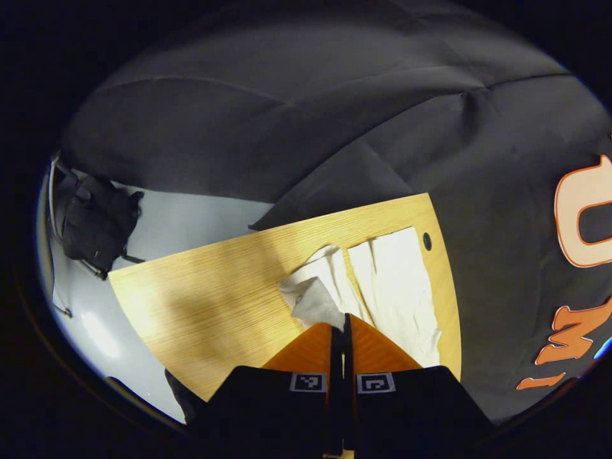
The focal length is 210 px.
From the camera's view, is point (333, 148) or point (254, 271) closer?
point (254, 271)

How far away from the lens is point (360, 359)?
0.078 m

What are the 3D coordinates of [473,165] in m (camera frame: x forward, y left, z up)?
(0.405, -0.461, 0.217)

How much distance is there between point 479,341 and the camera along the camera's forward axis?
18.74 inches

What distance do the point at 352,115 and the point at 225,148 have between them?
1.222ft

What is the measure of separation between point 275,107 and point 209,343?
0.500m

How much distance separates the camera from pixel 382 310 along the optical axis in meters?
0.325

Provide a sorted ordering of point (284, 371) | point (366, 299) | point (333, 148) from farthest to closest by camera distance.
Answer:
1. point (333, 148)
2. point (366, 299)
3. point (284, 371)

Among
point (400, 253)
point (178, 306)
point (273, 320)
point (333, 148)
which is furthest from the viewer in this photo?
point (333, 148)

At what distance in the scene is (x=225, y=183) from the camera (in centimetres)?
79.9

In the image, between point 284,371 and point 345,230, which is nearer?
point 284,371

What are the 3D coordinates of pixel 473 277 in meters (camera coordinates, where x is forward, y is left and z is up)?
(0.500, -0.560, -0.186)

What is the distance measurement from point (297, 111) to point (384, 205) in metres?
0.325

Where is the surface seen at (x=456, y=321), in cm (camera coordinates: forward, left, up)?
(53.3, -54.3, -39.5)

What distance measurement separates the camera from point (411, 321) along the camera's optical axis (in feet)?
1.197

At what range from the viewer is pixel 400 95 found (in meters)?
0.336

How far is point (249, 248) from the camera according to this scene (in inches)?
9.33

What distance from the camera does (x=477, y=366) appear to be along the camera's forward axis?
1.527 ft

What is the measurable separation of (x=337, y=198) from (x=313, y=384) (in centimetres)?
70.6

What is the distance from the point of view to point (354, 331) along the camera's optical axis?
4.27 inches

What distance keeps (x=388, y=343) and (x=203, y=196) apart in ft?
3.408

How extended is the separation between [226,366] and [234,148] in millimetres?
592

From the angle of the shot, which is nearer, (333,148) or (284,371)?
(284,371)
